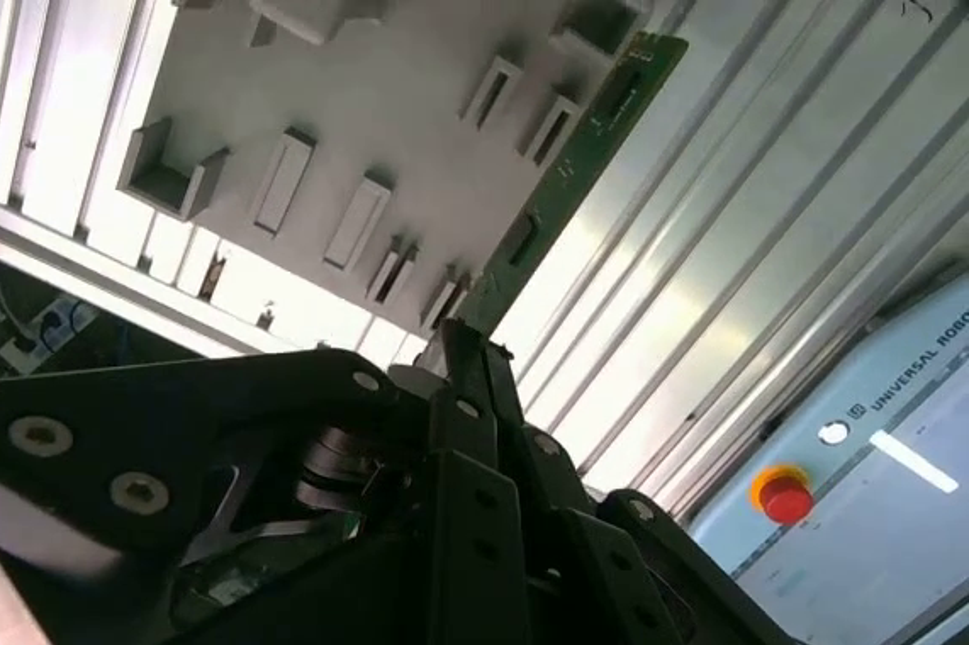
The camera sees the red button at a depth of 0.414m.
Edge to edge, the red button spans 0.029m.
